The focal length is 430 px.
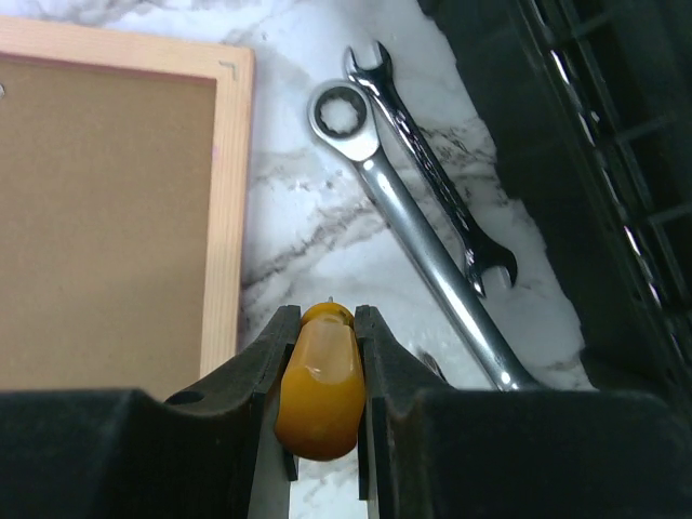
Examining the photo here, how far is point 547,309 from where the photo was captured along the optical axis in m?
0.237

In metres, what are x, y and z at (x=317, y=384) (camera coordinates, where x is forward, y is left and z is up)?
(0.082, 0.006, -0.024)

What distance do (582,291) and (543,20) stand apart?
13.9 cm

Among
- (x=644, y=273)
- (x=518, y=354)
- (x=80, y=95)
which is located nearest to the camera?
(x=644, y=273)

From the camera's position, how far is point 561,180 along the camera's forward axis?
0.170 meters

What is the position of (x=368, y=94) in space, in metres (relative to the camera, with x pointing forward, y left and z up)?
(0.212, -0.010, 0.084)

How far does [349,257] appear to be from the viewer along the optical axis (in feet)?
0.725

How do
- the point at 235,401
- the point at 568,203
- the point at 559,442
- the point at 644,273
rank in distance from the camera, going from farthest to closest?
1. the point at 568,203
2. the point at 644,273
3. the point at 235,401
4. the point at 559,442

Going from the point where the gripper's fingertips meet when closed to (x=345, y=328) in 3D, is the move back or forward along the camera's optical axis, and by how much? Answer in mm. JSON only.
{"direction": "back", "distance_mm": 33}

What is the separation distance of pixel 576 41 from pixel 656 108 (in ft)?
0.092

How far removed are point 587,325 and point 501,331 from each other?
1.78 inches

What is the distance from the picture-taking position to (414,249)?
0.223m

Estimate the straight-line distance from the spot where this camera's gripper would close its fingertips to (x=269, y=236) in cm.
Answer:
8.1

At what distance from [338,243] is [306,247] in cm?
1.7

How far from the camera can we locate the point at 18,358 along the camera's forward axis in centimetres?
19.8

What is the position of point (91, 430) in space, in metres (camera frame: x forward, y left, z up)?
(0.032, 0.020, -0.013)

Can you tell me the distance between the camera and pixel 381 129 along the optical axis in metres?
0.214

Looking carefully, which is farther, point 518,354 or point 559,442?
point 518,354

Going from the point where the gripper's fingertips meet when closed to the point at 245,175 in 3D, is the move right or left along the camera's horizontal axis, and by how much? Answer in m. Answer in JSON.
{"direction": "left", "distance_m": 0.044}

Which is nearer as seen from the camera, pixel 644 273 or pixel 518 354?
pixel 644 273

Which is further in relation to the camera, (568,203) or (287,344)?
(568,203)

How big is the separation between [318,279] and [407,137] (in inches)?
3.36

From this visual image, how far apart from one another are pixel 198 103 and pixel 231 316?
0.105 m

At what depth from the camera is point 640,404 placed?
0.108 feet

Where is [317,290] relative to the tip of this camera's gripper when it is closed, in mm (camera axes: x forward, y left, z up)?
(71, 10, 5)

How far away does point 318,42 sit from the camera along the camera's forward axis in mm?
213

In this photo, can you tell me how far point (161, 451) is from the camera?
31 millimetres
